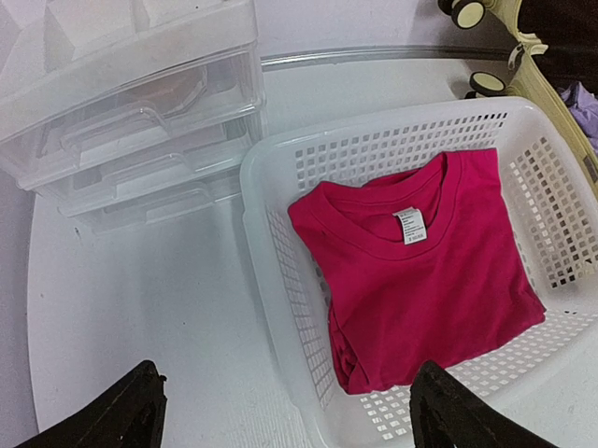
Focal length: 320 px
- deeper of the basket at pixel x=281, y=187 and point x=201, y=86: basket at pixel x=281, y=187
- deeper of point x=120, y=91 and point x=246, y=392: point x=246, y=392
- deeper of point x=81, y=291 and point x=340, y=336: point x=81, y=291
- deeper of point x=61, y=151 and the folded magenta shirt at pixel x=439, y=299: folded magenta shirt at pixel x=439, y=299
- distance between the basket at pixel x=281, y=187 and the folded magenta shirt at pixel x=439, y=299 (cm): 18.4
